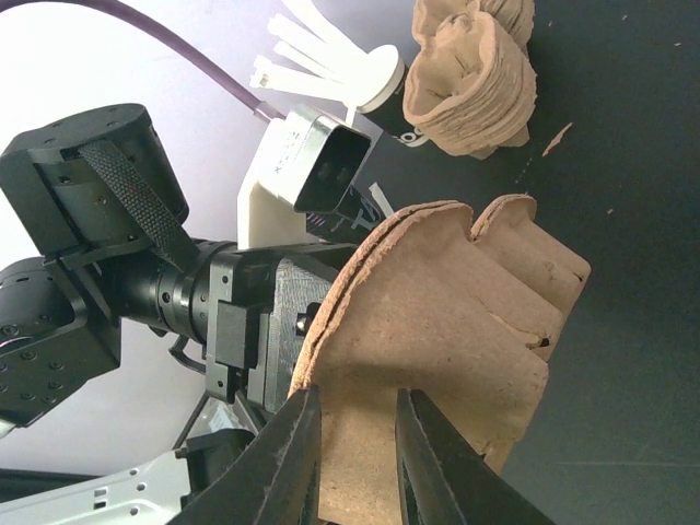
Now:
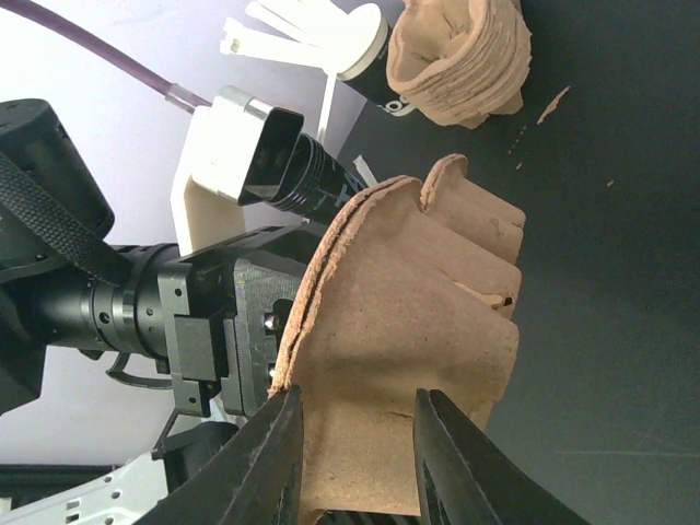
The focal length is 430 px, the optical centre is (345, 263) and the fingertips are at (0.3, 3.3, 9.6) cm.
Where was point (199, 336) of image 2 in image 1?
[236, 323]
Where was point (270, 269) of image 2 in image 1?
[310, 272]
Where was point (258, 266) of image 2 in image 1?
[300, 268]
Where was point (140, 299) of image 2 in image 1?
[197, 285]
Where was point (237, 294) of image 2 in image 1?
[276, 291]
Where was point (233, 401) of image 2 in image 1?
[256, 394]
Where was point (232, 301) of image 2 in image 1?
[271, 298]
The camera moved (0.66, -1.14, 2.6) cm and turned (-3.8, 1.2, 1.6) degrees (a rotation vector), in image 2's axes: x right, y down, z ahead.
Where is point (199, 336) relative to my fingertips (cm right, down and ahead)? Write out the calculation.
Match in image 1: (236, 323)
Lens distortion: small
Without the rotation = (236, 323) rotated by (3.8, -1.2, -1.6) degrees = (229, 298)
Parallax in y = 298 - 336 = -38 px
Pixels from centre = 298 - 263 = 35 px
Depth = (focal length * move down - pixels from centre * move ahead) / parallax = (430 * (-1.14) - 35 * 2.6) / (-38) = (-490.2 - 91) / (-38) = -581.2 / (-38) = 15.3 cm
Right of the camera = (x - centre x) * depth / focal length = (199 - 345) * 15.3 / 430 = -5.2 cm
Down from the camera = (y - centre y) * depth / focal length = (336 - 263) * 15.3 / 430 = 2.6 cm
From the fingertips = (right, down, depth) - fingertips = (-5.2, 2.6, 15.3) - (0.3, 3.3, 9.6) = (-5.5, -0.7, 5.7) cm
Between the fingers? no
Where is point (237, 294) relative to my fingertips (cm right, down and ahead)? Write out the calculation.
Match in image 1: (276, 291)
Lens distortion: small
Without the rotation = (276, 291) rotated by (3.8, -1.2, -1.6) degrees = (267, 265)
Parallax in x = 267 - 237 = 30 px
Pixels from centre = 267 - 345 = -78 px
Depth = (focal length * move right - pixels from centre * move ahead) / parallax = (430 * 0.66 - (-78) * 2.6) / 30 = (283.8 - (-202.8)) / 30 = 486.6 / 30 = 16.2 cm
Right of the camera = (x - centre x) * depth / focal length = (237 - 345) * 16.2 / 430 = -4.1 cm
Down from the camera = (y - centre y) * depth / focal length = (294 - 263) * 16.2 / 430 = 1.2 cm
From the fingertips = (right, down, depth) - fingertips = (-4.1, 1.2, 16.2) - (0.3, 3.3, 9.6) = (-4.4, -2.1, 6.6) cm
Between the fingers? no
